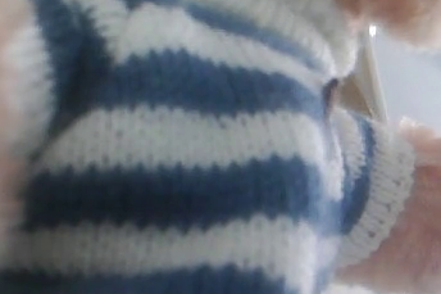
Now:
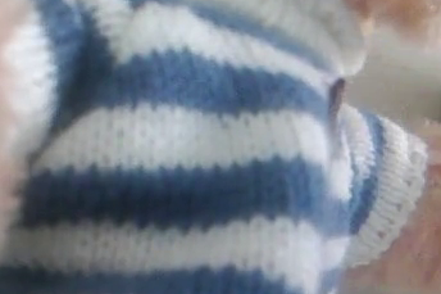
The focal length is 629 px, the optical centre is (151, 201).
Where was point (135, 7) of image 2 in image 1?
moved
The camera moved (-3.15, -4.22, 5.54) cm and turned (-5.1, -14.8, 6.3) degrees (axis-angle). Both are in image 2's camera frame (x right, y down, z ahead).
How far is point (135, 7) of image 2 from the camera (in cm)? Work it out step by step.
In image 1: it moved, so can't triangulate
Depth by eye ≈ 9.2 cm
